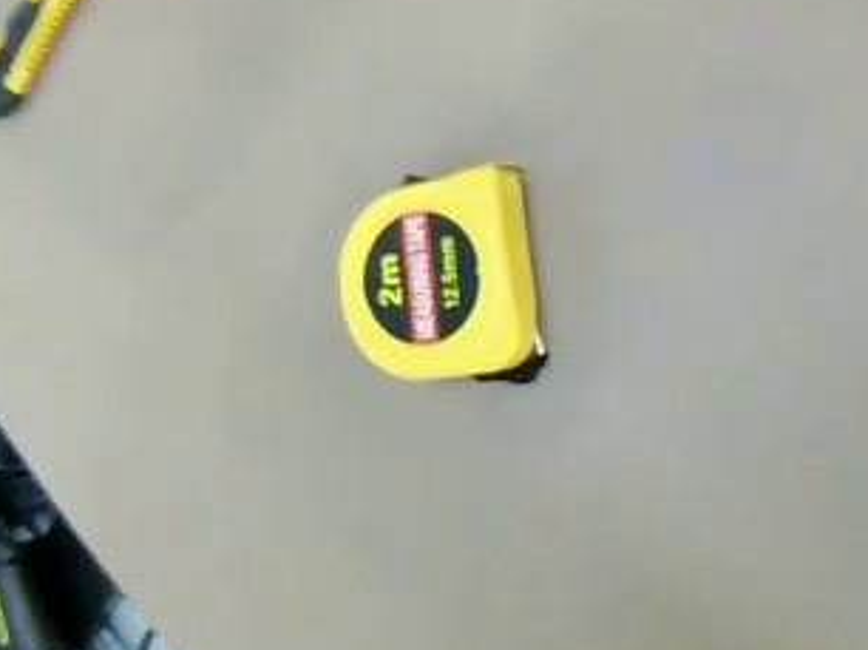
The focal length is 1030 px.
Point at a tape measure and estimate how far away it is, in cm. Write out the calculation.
Location: (435, 271)
Opposite edges: (425, 181), (448, 375)
Size in pixels = √((448 − 425)² + (375 − 181)²) = 195 px
Real size ≈ 5.7 cm
Depth = focal length × real size ÷ size in pixels = 1030 × 5.7 ÷ 195 = 30.1 cm
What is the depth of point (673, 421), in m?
0.300
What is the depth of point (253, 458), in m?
0.347
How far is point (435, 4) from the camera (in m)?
0.307
